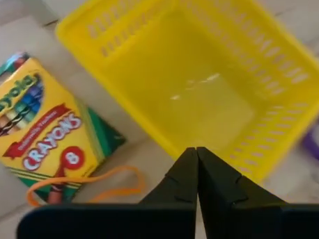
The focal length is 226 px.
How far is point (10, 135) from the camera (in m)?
0.164
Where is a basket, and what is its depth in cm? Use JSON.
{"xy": [195, 86], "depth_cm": 19.7}
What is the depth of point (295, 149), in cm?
19.9
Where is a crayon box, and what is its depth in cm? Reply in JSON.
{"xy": [23, 128], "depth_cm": 16.6}
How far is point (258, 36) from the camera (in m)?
0.170
